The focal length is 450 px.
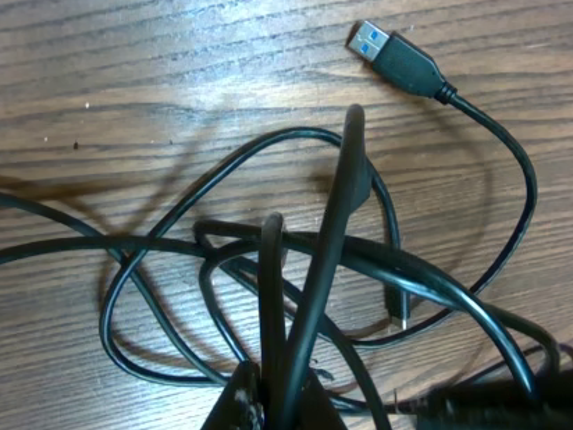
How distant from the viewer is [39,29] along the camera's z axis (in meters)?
0.155

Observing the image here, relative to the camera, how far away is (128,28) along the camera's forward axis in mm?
163

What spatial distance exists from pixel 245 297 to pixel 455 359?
0.436 feet

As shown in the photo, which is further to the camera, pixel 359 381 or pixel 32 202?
pixel 359 381

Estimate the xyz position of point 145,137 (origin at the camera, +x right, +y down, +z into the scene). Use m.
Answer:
(-0.054, -0.030, 0.175)

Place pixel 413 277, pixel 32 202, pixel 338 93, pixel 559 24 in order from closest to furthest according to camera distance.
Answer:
1. pixel 413 277
2. pixel 32 202
3. pixel 338 93
4. pixel 559 24

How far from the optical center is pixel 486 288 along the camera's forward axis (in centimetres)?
24.6

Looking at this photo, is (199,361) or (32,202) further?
(199,361)

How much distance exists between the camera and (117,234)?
0.181 m

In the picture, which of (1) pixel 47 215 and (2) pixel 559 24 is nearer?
(1) pixel 47 215

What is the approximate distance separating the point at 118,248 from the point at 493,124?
172 mm

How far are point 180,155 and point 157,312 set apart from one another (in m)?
0.066

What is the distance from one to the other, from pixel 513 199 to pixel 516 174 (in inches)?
0.52

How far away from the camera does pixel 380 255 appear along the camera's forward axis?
12.4cm

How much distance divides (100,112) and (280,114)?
6.9 cm

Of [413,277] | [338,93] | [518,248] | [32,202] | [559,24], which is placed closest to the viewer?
[413,277]

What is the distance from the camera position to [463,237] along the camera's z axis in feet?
0.761

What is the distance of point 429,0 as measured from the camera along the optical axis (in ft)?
0.632

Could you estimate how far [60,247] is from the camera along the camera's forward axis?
0.170m

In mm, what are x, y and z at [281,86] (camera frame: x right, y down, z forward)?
(-2, -52, 184)

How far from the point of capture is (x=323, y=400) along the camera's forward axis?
0.074 meters

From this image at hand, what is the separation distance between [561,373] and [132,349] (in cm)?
16.2

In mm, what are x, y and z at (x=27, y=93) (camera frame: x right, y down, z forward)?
(-91, -43, 159)
